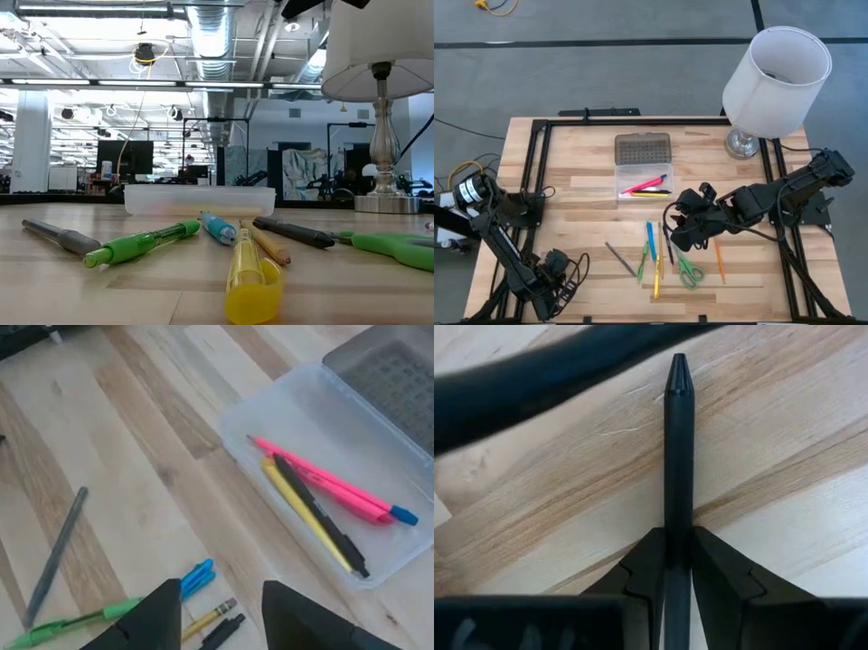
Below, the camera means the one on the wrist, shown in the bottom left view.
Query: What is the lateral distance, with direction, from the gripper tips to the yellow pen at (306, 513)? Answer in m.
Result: 0.102 meters right
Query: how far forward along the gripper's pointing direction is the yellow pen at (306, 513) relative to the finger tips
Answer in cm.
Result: 23.5 centimeters
